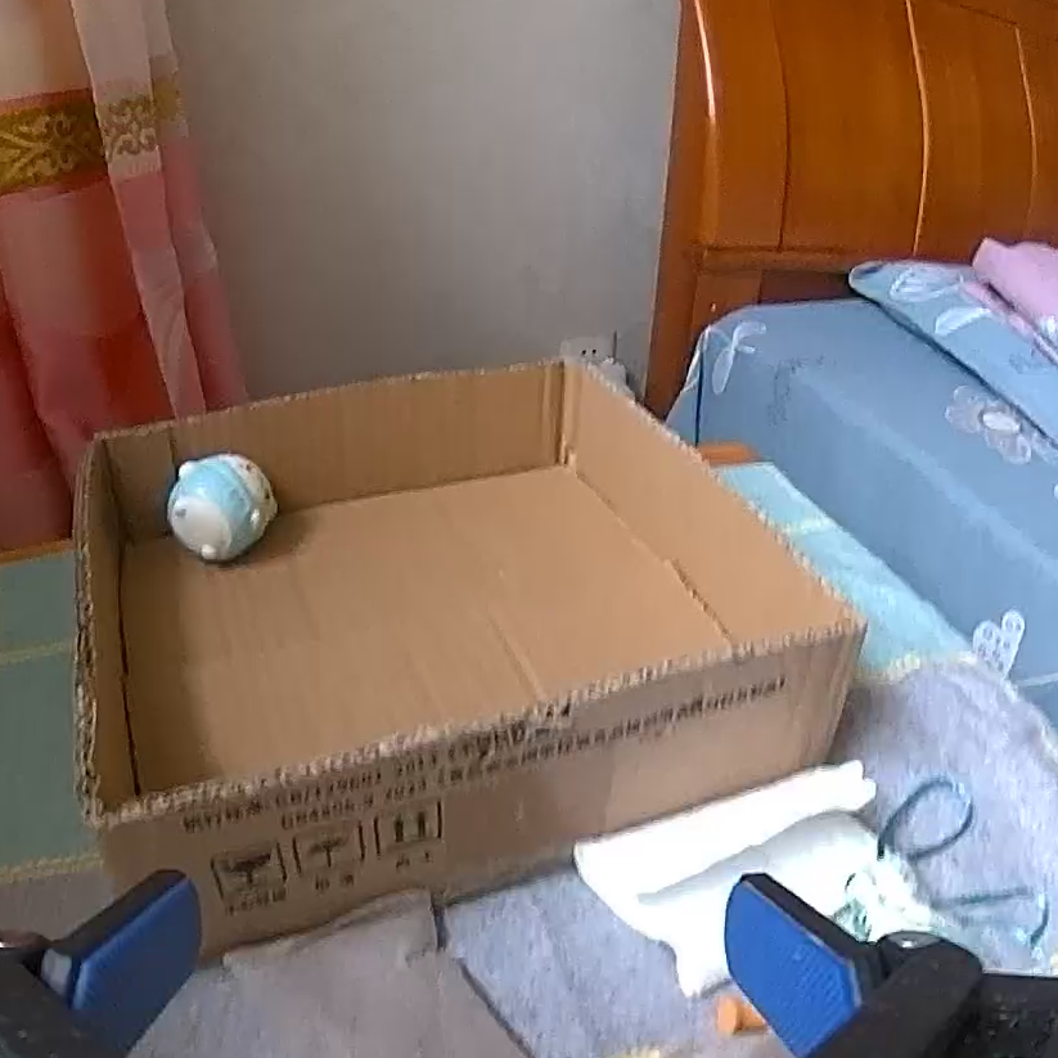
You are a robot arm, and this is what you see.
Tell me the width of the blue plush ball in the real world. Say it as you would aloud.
two inches
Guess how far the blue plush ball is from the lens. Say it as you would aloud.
sixteen inches
